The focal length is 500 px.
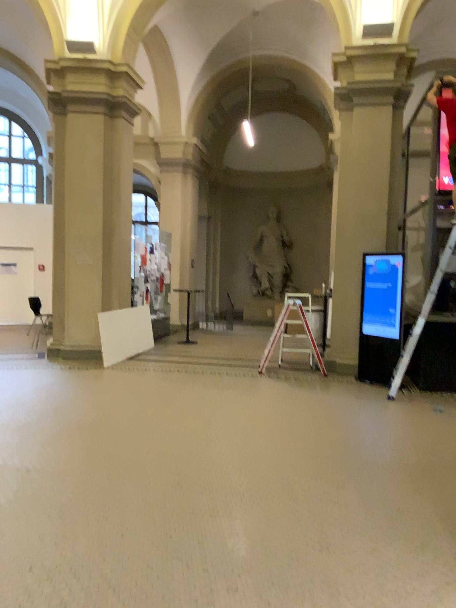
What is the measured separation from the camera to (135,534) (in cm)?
282

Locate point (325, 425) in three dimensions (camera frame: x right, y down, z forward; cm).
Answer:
(94, 120, 494)

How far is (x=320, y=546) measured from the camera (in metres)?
2.76

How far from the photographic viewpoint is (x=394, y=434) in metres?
4.69

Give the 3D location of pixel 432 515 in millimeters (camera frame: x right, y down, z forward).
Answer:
(1271, 1333, 3156)

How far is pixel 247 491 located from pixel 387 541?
0.96m

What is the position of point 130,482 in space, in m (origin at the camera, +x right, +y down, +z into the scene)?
(-0.68, 1.25, 3.50)

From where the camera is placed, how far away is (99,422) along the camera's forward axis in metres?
4.73

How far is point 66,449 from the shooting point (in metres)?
4.07

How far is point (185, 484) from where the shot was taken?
3.49 m

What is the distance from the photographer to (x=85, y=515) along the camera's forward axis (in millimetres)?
3018

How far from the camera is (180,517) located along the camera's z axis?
3.03m

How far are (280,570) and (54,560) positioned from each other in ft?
3.74

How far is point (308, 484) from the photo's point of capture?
3.56m
